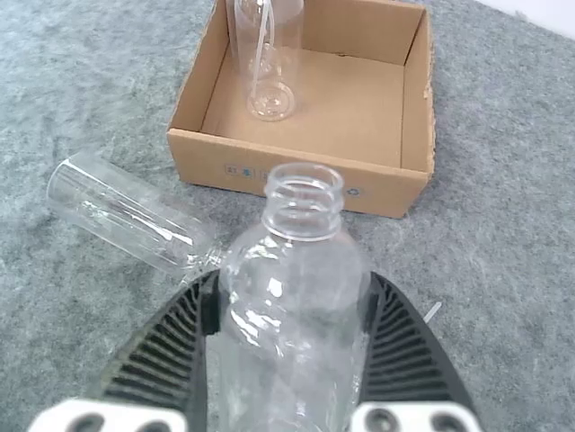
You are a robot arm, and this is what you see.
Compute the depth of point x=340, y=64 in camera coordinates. Point x=340, y=64 sits about 33 centimeters away.
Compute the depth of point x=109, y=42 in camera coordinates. Point x=109, y=42 sits about 34 centimeters away.
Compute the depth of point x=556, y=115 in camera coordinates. Point x=556, y=115 sits about 30 centimeters away.
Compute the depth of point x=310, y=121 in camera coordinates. Point x=310, y=121 sits about 30 centimeters away.
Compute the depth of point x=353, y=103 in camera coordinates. Point x=353, y=103 sits about 31 centimeters away.
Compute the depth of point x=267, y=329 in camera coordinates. Point x=267, y=329 sits about 12 centimeters away.
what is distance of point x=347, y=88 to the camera It's 32 centimeters away.
